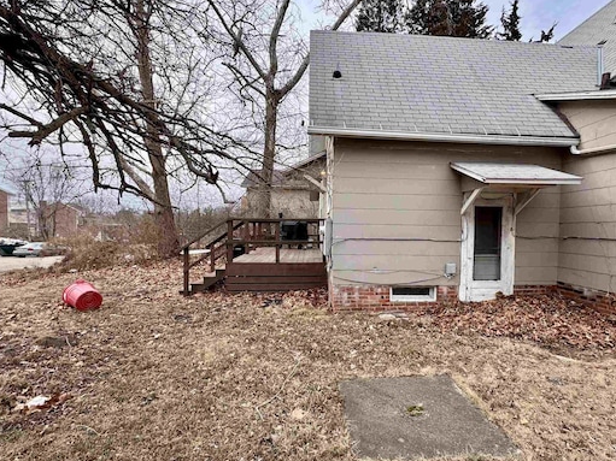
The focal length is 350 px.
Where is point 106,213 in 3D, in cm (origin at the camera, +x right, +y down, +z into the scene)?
(-1240, -101, 2288)

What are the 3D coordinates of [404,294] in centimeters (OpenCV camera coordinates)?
(177, 117, 630)

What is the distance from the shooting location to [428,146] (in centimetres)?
605

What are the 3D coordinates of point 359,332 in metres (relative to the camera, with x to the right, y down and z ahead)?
(0.78, 1.53, 5.18)

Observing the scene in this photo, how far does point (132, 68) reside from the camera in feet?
12.4

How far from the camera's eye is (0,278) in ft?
39.3

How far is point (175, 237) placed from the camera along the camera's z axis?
13187 mm

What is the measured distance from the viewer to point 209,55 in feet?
15.7

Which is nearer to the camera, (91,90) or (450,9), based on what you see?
(91,90)

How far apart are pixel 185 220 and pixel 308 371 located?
13392 mm

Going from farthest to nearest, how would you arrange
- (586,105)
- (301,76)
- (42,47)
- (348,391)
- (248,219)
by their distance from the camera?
(301,76) > (248,219) > (586,105) > (348,391) > (42,47)

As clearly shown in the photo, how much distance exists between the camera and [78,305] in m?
6.53

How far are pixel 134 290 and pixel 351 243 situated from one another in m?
5.40

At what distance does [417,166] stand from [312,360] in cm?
375

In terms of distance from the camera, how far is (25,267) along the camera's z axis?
13.7 m

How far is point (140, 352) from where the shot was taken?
4652 millimetres

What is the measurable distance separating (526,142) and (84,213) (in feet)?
88.1

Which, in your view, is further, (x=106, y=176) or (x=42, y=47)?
(x=106, y=176)

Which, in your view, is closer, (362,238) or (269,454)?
(269,454)

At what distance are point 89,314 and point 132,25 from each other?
5.07m

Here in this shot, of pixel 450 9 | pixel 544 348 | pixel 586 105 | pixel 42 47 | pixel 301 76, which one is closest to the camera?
pixel 42 47

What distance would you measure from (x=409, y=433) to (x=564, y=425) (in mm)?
1284

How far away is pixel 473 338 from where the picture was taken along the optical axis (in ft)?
15.9
